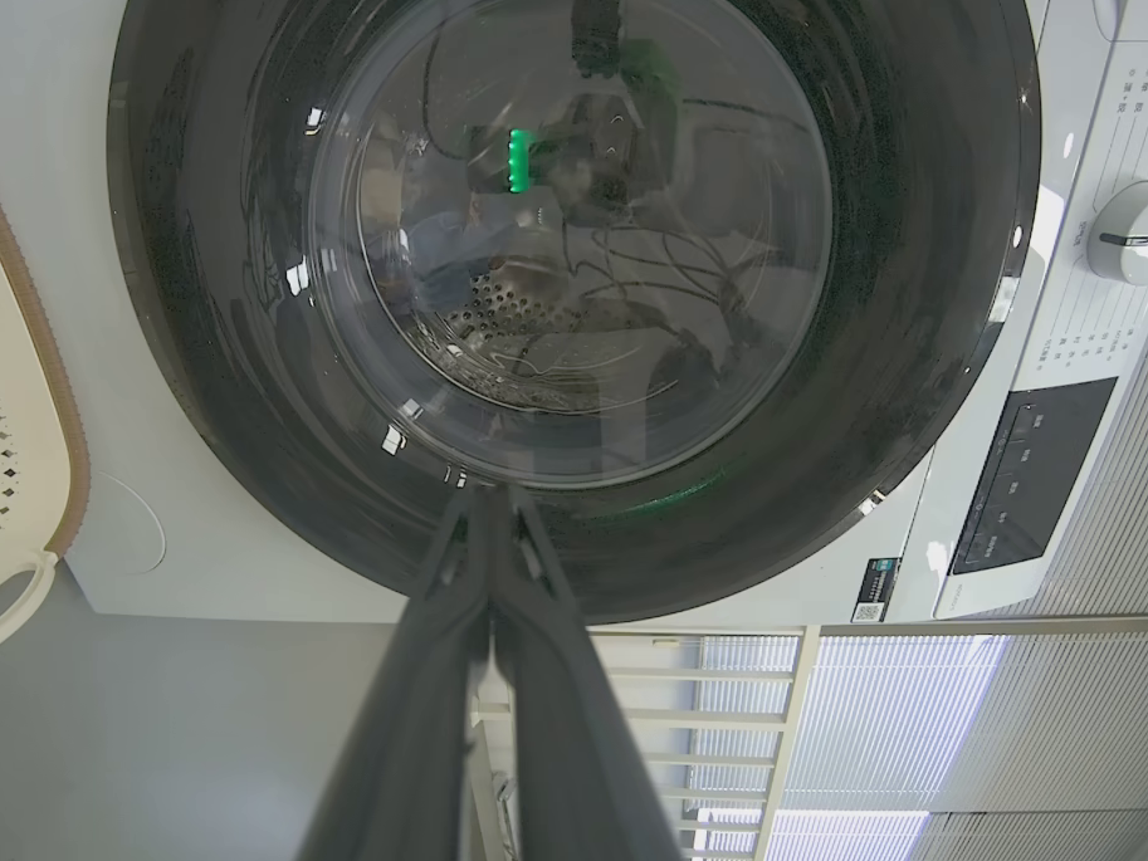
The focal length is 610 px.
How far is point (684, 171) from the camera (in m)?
0.339
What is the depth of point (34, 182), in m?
0.350
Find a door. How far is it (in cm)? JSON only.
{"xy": [897, 333], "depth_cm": 31.4}
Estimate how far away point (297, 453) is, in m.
0.372
